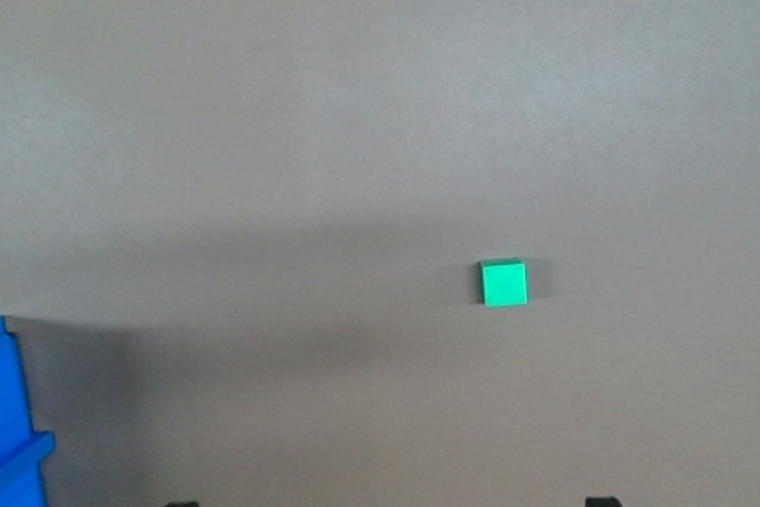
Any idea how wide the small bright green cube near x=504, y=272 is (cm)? 3.7 centimetres.
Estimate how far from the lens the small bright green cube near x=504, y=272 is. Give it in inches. 21.6 inches.
